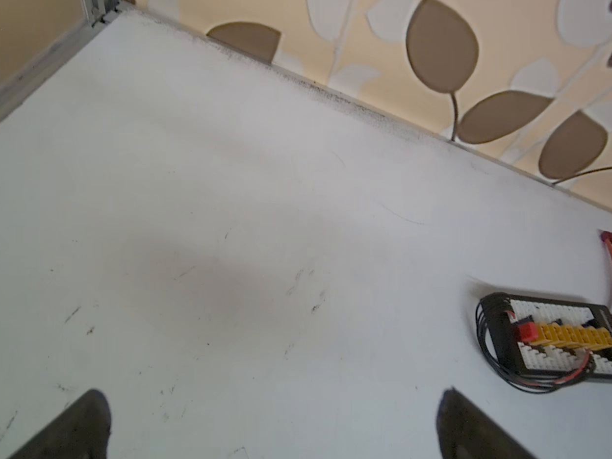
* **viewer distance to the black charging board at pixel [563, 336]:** 0.32 m
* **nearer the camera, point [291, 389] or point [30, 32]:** Point [291, 389]
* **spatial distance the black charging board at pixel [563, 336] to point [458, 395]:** 0.30 m
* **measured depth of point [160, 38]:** 0.39 m
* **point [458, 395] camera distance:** 0.09 m
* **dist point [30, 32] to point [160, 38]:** 0.14 m
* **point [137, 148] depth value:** 0.30 m
